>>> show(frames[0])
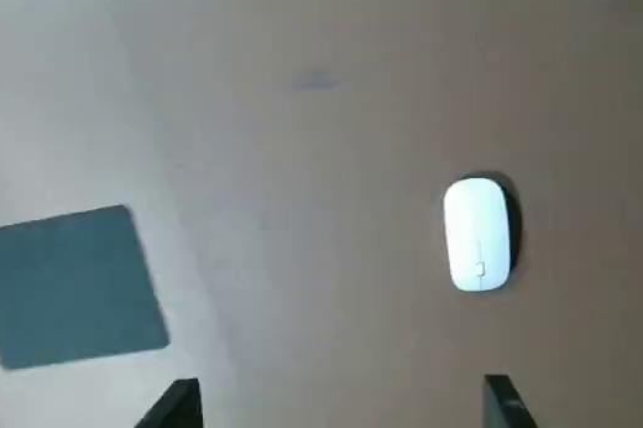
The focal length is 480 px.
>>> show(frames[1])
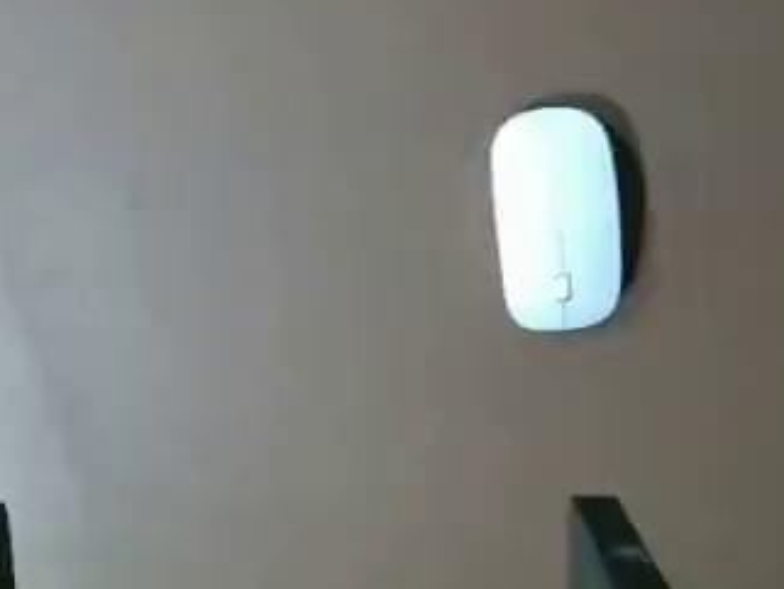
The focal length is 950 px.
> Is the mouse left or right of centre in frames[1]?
right
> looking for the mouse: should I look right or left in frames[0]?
right
